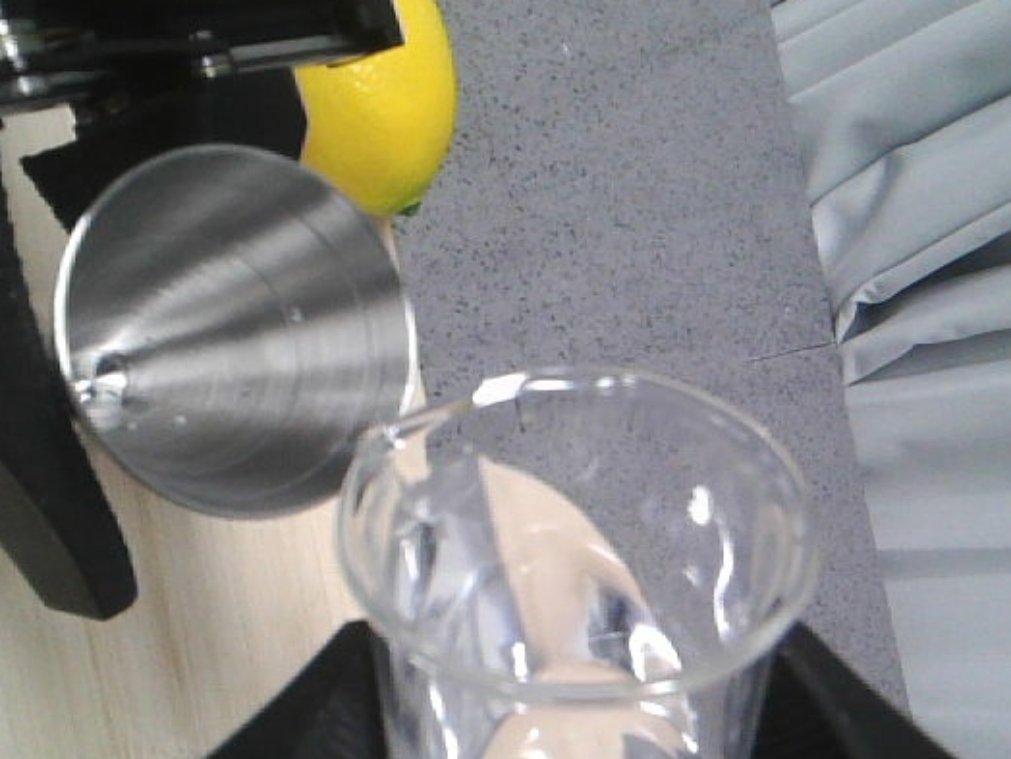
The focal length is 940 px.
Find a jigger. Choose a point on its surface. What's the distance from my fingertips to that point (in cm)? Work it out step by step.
Where the fingertips would meet: at (585, 688), depth ≈ 11.7 cm
Jigger: at (236, 325), depth ≈ 13.1 cm
Forward = object depth − fingertip depth = 13.1 − 11.7 = 1.4 cm
Right of the fingertips ≈ -4.8 cm
Down from the fingertips ≈ -4.6 cm
Distance = √(forward² + right² + down²) = √(1.4² + (-4.8)² + (-4.6)²) = 6.8 cm
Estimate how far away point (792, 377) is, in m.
0.53
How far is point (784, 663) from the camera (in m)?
0.10
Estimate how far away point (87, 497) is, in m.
0.13
